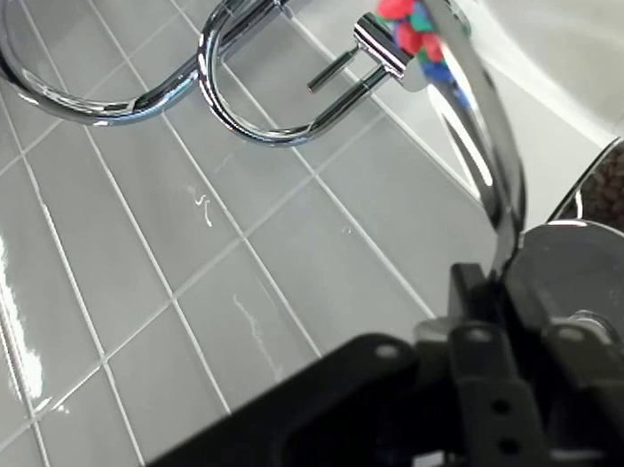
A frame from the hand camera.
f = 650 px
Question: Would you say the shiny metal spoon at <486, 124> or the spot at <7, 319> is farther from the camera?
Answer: the spot at <7, 319>

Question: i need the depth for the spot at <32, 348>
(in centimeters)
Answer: 79.4 cm

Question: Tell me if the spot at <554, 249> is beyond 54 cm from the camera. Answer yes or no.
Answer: no

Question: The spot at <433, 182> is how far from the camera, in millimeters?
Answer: 618 mm

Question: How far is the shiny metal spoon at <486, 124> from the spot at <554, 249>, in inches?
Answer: 7.1 in

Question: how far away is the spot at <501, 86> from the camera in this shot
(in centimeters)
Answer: 61.2 cm

